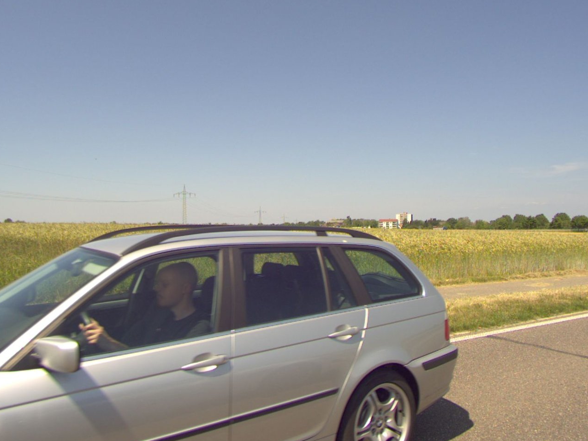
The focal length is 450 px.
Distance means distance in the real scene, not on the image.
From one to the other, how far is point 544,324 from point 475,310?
1101mm

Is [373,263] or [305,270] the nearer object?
[373,263]

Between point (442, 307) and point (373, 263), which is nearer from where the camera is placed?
point (442, 307)

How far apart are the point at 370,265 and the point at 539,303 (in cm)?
159

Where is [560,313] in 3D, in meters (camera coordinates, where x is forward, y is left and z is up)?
(8.02, -4.39, -1.47)

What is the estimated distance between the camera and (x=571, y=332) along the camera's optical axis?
22.1 feet

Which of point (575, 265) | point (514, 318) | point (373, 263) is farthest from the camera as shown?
point (575, 265)

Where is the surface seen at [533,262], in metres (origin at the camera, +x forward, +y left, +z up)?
(21.05, -10.43, -1.74)

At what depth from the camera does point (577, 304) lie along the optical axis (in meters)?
9.15

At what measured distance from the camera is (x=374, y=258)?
11.4 feet

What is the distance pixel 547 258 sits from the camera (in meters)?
21.4

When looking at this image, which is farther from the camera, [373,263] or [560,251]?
[560,251]

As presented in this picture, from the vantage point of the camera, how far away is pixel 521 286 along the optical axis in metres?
3.97

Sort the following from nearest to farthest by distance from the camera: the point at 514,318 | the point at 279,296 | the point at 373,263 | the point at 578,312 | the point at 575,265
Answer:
the point at 373,263 < the point at 514,318 < the point at 279,296 < the point at 578,312 < the point at 575,265

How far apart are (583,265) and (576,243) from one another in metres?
2.52

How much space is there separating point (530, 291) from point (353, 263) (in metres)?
1.89

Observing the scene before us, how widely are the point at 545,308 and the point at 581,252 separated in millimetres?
22836

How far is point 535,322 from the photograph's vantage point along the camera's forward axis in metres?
4.04

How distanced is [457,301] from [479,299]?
0.23m

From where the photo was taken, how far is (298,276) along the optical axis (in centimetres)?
436

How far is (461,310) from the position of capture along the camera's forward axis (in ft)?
11.0

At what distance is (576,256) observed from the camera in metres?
23.3

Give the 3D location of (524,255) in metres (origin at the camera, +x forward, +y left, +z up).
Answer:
(20.59, -9.86, -1.45)
